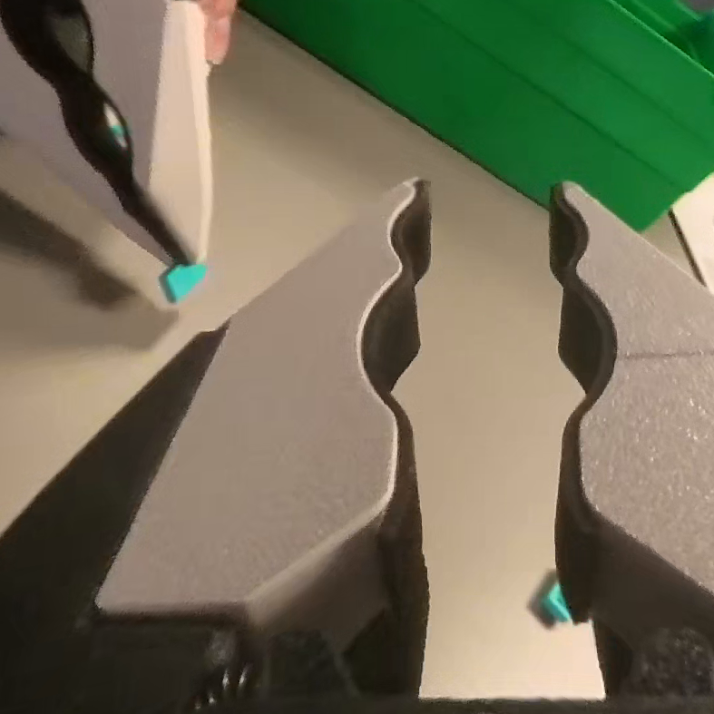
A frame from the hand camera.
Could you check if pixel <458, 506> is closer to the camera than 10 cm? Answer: nope
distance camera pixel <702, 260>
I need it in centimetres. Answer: approx. 39.8 cm
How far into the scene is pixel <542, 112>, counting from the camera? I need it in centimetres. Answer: approx. 31.6 cm
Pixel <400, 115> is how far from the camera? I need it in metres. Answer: approx. 0.343 m
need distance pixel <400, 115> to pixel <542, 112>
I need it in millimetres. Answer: approx. 69 mm
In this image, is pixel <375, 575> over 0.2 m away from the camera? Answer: nope
